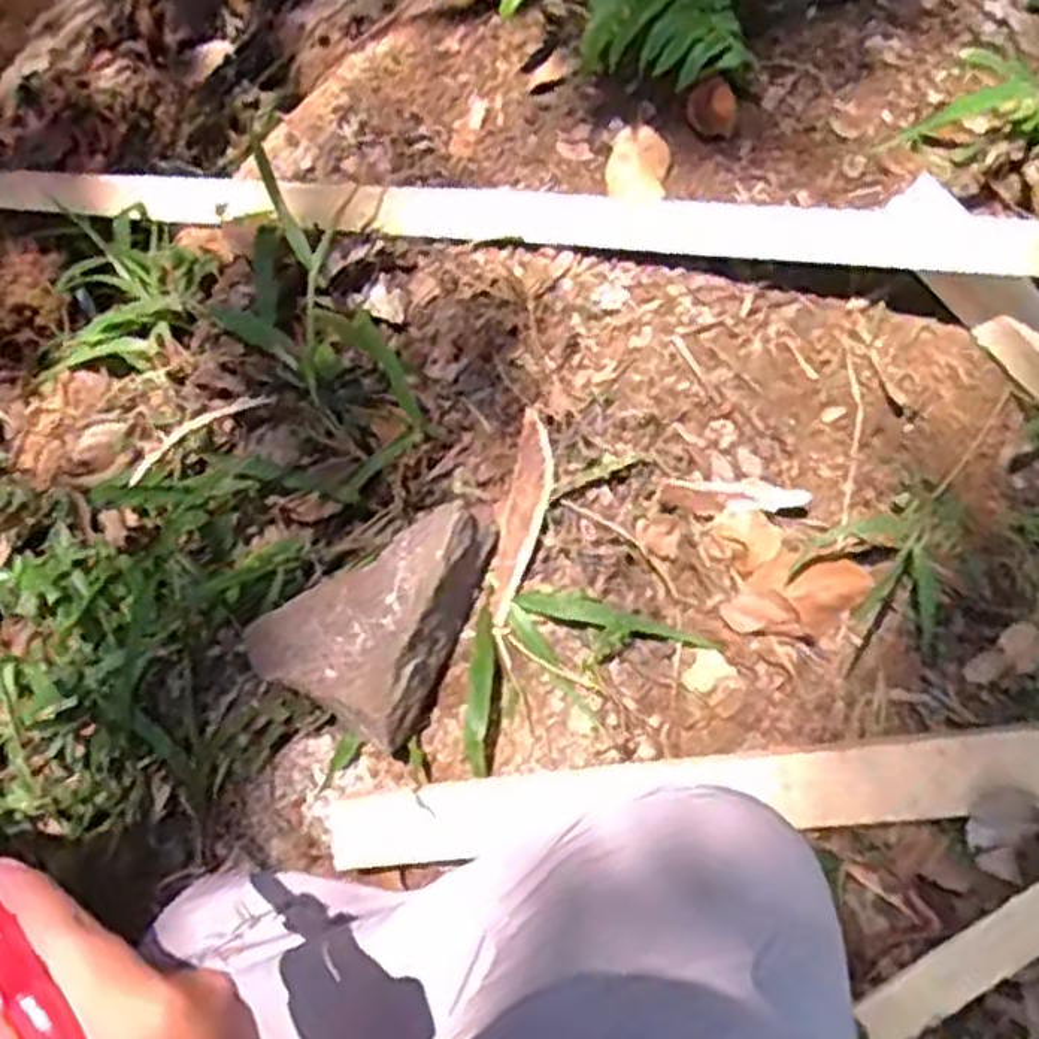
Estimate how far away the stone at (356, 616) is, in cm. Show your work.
Opposite edges: (485, 507), (351, 731)
Physical size ≈ 17.9 cm
Size in the image = √((485 - 351)² + (731 - 507)²) = 261 px
Focal length ≈ 1040 px
Depth = focal length · physical size / size in the image = 1040 · 17.9 / 261 = 71.3 cm
